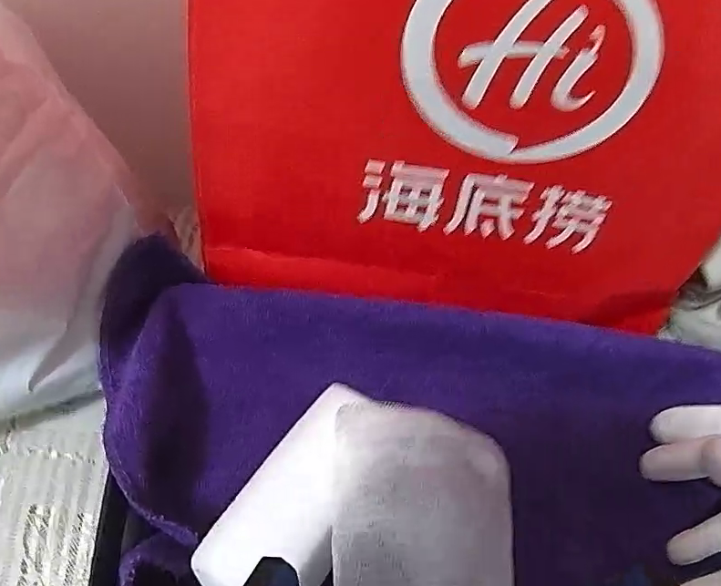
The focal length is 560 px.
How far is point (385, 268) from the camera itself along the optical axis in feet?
0.773

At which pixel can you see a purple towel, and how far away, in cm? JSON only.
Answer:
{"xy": [436, 373], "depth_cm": 24.5}

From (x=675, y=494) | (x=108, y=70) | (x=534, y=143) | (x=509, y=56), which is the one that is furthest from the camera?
(x=108, y=70)

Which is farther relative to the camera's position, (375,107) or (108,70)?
(108,70)

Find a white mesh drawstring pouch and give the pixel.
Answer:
(422, 564)

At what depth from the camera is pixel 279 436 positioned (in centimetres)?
22.6

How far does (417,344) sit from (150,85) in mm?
200

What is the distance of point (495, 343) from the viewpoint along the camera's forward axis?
0.797 feet

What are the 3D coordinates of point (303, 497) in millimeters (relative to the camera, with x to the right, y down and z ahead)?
(-18, 59, 158)

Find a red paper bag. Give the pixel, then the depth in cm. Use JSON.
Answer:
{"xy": [518, 63], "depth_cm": 16.9}

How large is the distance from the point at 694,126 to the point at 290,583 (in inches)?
7.87

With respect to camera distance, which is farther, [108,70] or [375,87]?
[108,70]

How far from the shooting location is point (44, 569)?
178 mm

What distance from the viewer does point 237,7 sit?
0.162 meters

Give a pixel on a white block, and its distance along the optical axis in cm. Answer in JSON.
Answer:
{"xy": [281, 500], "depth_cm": 15.6}

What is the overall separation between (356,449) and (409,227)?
0.092 m

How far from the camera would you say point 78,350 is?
21.4 centimetres

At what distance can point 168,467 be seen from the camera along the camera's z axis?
0.638 ft

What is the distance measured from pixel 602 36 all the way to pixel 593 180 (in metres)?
0.060

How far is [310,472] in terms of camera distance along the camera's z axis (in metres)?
0.164

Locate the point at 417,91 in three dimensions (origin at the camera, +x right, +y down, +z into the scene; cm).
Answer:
(1.7, -6.9, 18.0)
